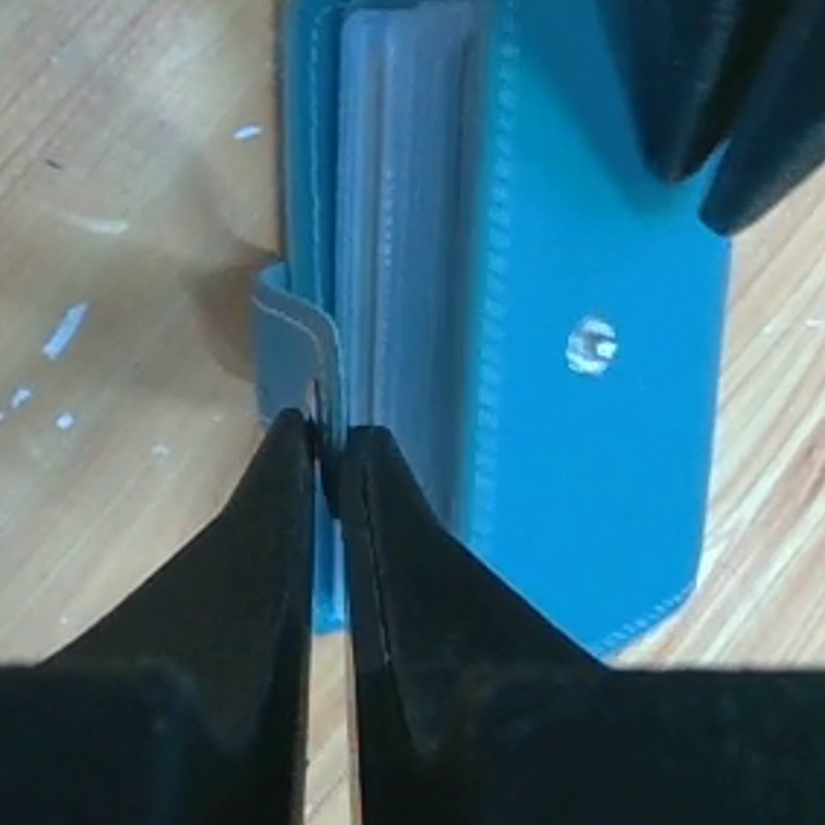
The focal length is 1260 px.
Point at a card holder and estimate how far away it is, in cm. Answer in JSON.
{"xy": [491, 298], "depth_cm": 16.7}
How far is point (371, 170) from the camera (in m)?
0.179
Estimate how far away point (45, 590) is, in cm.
18.4
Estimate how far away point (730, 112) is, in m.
0.158
